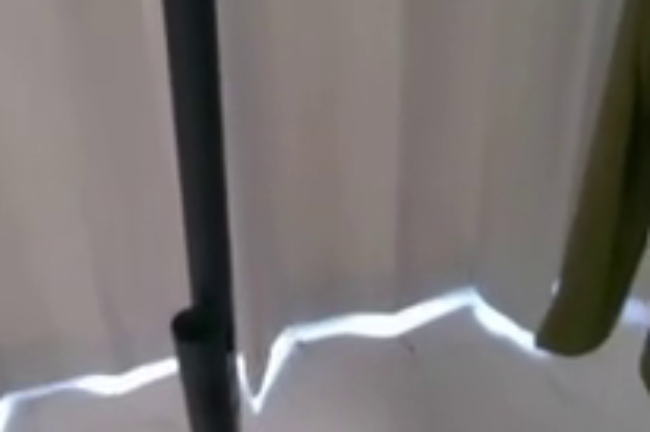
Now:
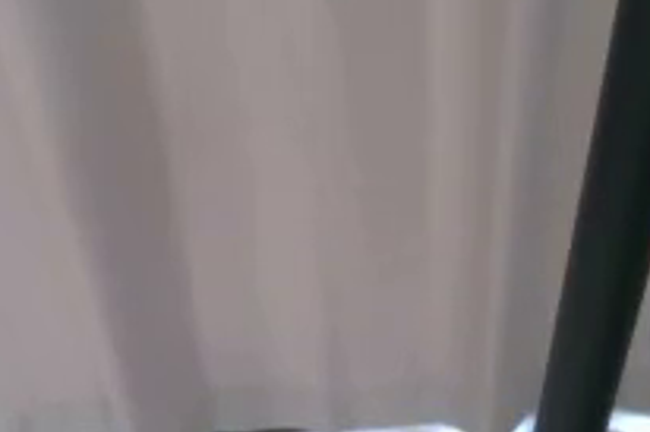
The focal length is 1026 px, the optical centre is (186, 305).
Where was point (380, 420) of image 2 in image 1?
[158, 354]
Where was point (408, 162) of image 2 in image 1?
[144, 106]
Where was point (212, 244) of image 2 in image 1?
out of view
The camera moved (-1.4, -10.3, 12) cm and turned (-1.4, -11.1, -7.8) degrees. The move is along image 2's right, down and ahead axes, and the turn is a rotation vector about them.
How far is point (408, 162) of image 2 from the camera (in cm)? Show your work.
Same point in image 1: (144, 106)
Lens distortion: small
Corrected for the turn = (144, 106) rotated by (1.4, 11.1, 7.8) degrees = (374, 87)
Shift in y = 87 - 162 = -75 px
Pixels from centre = 87 - 305 = -218 px
Depth = (focal length * move down - pixels from centre * move ahead) / shift = (1026 * (-10.3) - (-218) * 12) / (-75) = (-10567.8 - (-2616)) / (-75) = -7951.8 / (-75) = 106.0 cm
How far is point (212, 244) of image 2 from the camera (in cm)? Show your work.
Same point in image 1: out of view, so can't triangulate
Depth by eye ~ 114.4 cm
